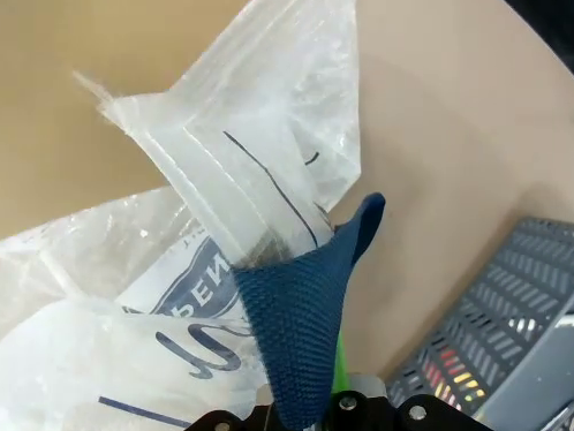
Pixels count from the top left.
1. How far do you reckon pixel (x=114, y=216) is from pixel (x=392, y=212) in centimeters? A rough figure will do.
around 21 centimeters
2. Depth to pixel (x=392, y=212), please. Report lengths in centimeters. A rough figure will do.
around 31 centimeters
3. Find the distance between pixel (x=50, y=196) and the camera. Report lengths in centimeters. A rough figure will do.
around 32 centimeters
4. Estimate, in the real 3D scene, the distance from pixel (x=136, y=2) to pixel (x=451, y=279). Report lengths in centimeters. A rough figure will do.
around 34 centimeters
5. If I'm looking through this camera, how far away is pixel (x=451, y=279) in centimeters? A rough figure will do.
around 32 centimeters
